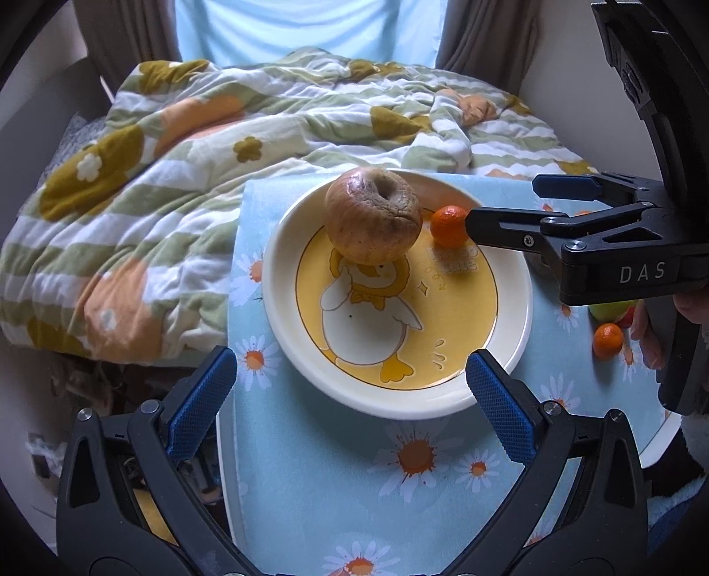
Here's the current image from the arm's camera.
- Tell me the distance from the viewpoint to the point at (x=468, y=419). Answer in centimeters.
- Roughly 16.4 cm.
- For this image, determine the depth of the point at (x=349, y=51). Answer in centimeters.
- The point at (x=349, y=51) sits about 103.7 cm away.
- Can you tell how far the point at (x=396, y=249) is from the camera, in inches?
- 6.8 in or so.
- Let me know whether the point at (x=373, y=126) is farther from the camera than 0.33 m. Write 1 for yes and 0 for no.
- 1
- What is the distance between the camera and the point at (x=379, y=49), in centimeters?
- Roughly 105.0 cm from the viewpoint.
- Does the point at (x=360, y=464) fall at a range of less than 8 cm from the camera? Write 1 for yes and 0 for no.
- 0
